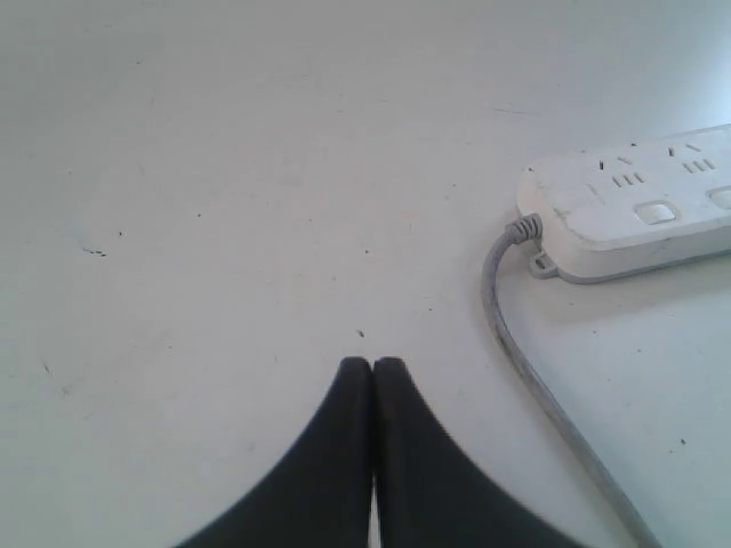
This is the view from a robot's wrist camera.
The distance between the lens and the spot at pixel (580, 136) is 0.355 m.
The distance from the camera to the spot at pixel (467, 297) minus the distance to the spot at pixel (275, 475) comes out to 0.194 m.
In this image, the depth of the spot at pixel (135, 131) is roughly 0.361 m.
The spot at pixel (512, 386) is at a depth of 0.236 m.
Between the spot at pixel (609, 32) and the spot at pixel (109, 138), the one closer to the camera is the spot at pixel (109, 138).
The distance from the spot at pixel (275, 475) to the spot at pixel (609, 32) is 0.468 m.
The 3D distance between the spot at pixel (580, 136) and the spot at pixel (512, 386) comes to 0.190 m.
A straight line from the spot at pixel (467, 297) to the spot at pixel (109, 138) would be 0.246 m long.
